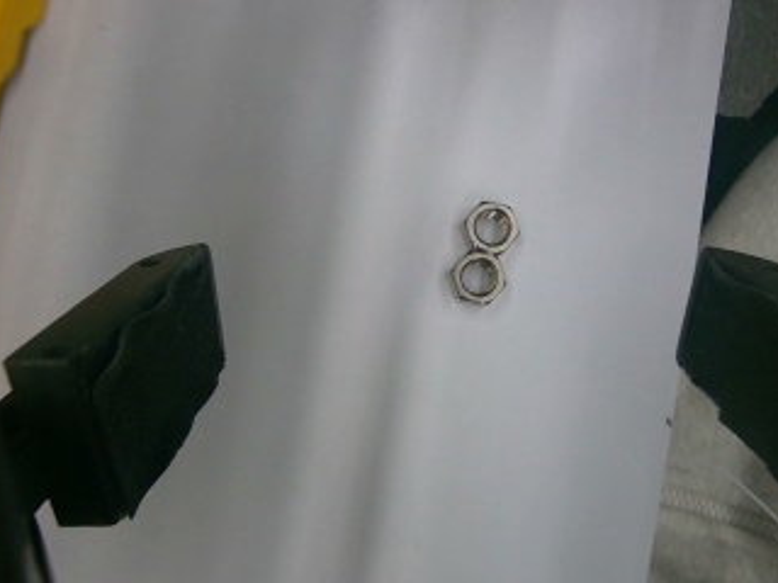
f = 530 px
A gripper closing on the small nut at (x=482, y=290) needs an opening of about two centimetres.
